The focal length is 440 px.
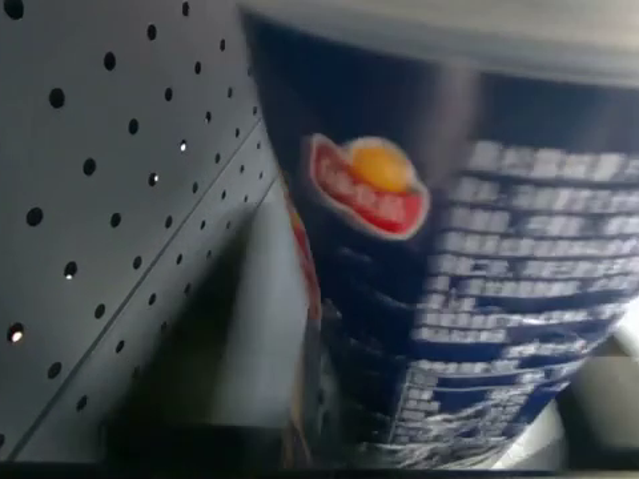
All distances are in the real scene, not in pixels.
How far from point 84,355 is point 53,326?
0.02m

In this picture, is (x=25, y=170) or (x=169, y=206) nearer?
(x=25, y=170)

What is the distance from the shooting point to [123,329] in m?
0.19

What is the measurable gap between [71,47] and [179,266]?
11.6 centimetres

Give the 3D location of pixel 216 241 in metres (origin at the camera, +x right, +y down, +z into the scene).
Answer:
(-0.059, 0.001, 0.262)

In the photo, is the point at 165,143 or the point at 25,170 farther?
the point at 165,143

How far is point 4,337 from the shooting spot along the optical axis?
13.0 centimetres

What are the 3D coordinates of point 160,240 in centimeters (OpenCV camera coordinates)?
(-7.1, 0.0, 20.2)

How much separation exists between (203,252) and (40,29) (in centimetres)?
14.3

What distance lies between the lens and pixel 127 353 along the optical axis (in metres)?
0.19

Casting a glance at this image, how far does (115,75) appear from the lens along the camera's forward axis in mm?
151

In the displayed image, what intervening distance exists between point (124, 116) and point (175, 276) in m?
0.09

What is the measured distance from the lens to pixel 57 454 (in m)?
0.16

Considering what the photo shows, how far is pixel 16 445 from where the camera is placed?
14.3cm

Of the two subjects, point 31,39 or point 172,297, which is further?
point 172,297

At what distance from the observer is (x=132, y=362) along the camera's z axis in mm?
200

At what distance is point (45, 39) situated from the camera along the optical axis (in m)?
0.12

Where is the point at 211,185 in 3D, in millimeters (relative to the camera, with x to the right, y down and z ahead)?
(-58, -30, 245)

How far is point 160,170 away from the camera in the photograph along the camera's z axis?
19.1 cm

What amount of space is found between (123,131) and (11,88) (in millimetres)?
46
